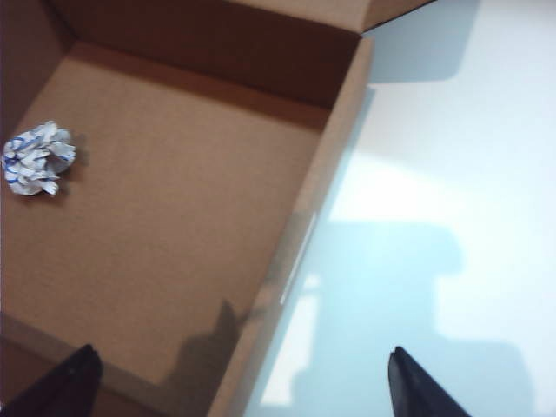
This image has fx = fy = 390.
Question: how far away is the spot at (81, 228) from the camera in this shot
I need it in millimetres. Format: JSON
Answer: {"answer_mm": 224}

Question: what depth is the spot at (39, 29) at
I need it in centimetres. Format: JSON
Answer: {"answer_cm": 23.9}

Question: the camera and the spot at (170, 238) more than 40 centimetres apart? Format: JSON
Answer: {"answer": false}

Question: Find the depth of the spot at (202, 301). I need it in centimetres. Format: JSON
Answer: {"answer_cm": 20.6}

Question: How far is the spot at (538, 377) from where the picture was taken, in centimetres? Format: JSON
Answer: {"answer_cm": 18.3}

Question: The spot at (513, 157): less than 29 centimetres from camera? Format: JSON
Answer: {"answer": true}

